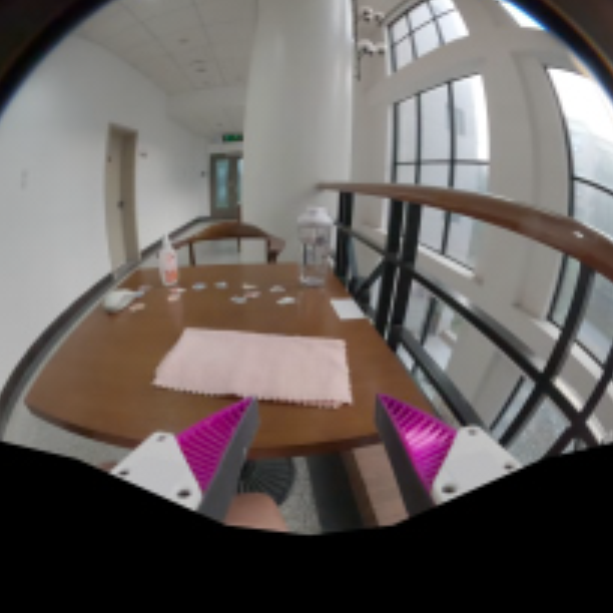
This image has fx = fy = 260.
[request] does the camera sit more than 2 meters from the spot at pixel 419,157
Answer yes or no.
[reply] Yes
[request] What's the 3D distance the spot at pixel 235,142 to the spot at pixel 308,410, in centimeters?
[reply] 797.1 centimeters
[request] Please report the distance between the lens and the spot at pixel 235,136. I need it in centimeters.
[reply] 624.7 centimeters
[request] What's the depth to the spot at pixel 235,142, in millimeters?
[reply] 6318 millimeters
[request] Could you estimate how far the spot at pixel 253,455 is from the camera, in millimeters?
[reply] 269 millimeters
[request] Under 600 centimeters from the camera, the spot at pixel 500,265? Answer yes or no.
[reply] Yes
